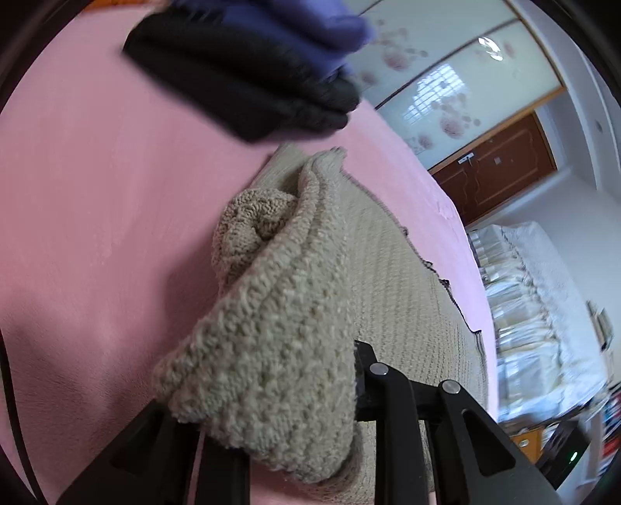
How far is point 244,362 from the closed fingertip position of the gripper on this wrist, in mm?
79

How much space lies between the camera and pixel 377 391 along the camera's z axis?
0.235 ft

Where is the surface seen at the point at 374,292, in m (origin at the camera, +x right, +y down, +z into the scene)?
(0.055, 0.024, 0.197)

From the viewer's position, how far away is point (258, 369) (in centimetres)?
5.4

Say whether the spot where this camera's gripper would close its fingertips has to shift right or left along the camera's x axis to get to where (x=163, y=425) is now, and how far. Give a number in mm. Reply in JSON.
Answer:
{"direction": "left", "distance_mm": 42}

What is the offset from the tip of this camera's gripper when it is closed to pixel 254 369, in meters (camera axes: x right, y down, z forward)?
(-0.013, -0.009, -0.077)

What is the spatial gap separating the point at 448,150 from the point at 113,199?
2223 mm

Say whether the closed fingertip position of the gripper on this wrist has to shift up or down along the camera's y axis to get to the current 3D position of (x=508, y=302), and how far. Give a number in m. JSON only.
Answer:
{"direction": "down", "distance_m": 0.197}

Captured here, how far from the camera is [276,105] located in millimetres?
177

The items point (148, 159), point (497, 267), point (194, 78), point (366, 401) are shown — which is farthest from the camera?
point (497, 267)

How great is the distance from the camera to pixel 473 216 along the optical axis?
247.5 centimetres

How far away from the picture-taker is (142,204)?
9.8 centimetres

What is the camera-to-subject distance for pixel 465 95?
4.105 feet

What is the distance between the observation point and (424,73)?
1.26m

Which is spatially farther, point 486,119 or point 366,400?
point 486,119

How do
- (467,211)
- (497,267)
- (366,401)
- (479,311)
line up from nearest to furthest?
(366,401), (479,311), (497,267), (467,211)

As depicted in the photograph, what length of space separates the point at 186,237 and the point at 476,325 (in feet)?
2.00

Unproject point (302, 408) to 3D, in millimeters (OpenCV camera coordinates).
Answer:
(-2, 38, 54)

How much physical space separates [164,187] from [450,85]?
7.051ft

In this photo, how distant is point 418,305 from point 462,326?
0.622 feet

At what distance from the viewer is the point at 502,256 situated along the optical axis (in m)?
1.30

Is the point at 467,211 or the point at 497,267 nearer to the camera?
the point at 497,267

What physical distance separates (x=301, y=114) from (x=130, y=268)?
204 millimetres

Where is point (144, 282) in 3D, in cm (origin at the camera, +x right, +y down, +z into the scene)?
(-7.3, 0.8, 8.7)

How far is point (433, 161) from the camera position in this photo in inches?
68.68

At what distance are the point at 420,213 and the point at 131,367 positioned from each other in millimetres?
531

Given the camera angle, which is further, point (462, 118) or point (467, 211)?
point (467, 211)
